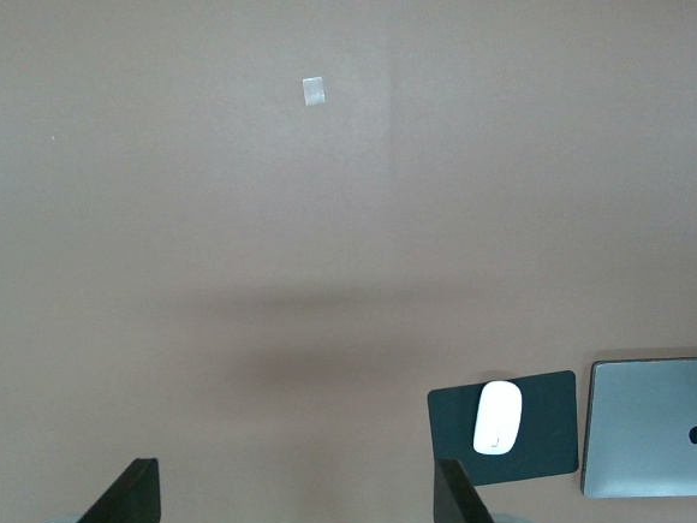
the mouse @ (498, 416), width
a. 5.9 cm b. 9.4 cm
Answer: a.
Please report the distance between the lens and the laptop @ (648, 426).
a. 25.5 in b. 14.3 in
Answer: a.
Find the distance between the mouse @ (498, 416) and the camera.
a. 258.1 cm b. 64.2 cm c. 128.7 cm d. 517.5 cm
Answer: b.
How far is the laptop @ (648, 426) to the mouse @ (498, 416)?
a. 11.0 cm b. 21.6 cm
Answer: b.
